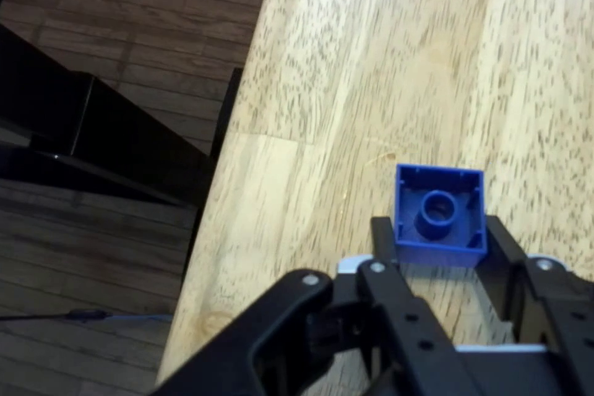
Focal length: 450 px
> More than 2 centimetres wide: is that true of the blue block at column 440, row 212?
yes
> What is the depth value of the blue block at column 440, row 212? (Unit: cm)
Depth: 16.3 centimetres.
